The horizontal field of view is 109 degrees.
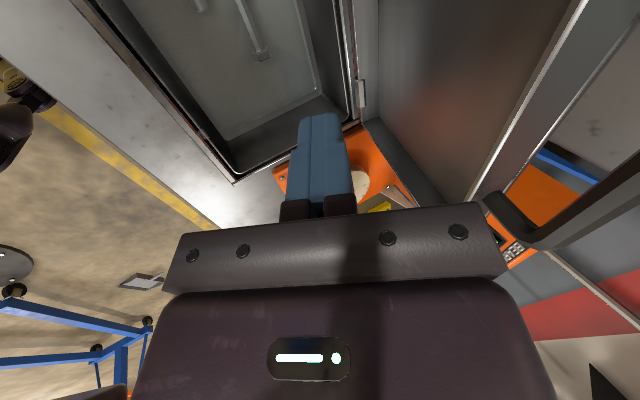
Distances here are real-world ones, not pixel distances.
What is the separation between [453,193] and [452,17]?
142 mm

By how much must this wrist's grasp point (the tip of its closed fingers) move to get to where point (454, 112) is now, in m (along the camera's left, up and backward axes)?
(-0.103, 0.037, -0.053)

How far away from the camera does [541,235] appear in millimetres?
125

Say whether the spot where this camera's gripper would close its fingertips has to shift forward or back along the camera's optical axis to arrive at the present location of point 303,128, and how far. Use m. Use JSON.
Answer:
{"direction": "back", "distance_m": 0.020}

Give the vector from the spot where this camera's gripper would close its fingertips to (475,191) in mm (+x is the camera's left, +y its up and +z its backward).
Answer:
(-98, -27, -21)

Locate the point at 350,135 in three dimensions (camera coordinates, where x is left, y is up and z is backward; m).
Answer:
(-0.072, 0.151, -0.535)

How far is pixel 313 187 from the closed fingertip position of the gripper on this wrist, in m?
0.049

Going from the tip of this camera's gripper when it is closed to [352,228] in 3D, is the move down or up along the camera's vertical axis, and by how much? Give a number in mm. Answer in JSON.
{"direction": "down", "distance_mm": 40}

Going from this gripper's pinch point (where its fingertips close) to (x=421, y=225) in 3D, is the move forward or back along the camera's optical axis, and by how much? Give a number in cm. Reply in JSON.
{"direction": "back", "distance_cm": 6.5}

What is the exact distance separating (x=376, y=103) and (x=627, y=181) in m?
0.271

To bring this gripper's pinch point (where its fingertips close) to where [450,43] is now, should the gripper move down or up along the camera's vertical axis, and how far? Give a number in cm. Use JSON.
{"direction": "up", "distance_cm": 7.7}

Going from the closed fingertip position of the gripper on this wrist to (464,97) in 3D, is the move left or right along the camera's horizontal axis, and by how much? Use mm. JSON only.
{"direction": "right", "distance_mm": 101}

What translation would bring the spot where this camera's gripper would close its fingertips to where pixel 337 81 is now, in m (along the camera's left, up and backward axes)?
(-0.020, 0.128, -0.180)

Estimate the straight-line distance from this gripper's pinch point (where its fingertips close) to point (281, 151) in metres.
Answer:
0.211

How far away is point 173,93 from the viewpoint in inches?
8.68

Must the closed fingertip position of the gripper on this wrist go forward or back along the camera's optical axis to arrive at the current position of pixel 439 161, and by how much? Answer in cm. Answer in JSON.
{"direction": "forward", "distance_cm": 9.9}

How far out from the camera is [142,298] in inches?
82.79

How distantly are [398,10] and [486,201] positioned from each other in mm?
181

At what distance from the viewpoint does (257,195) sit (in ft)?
1.863

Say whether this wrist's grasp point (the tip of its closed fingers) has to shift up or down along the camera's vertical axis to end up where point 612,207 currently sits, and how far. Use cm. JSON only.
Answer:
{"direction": "down", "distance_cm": 3.5}
